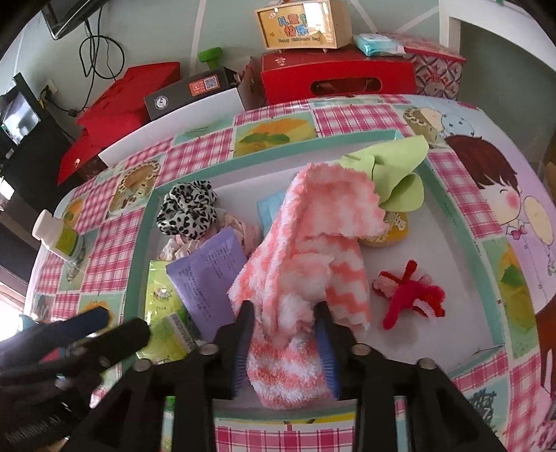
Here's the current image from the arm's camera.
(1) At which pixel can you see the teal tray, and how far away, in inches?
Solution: <458, 223>, 5.5 inches
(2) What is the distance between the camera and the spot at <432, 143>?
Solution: 9.0 inches
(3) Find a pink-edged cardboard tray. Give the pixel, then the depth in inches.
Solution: I can't spot any pink-edged cardboard tray.
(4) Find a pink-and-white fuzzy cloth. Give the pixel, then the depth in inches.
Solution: <310, 253>, 4.9 inches
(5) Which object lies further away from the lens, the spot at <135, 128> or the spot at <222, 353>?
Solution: the spot at <135, 128>
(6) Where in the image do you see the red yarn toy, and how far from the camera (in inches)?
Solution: <410, 295>, 4.8 inches
